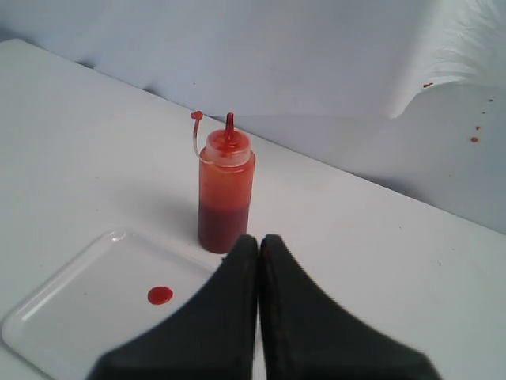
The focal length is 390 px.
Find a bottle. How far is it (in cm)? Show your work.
Pixel: (225, 195)
Opposite edges: (199, 183), (252, 184)
Size in the image = √((252 - 199)² + (184 - 183)²) = 53 px
True size ≈ 6.6 cm
Depth = focal length · true size / size in the image = 390 · 6.6 / 53 = 48.6 cm
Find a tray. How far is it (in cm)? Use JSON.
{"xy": [70, 313], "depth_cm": 45.1}
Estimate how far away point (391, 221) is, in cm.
63.2
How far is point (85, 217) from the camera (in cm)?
57.1
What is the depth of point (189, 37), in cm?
74.9
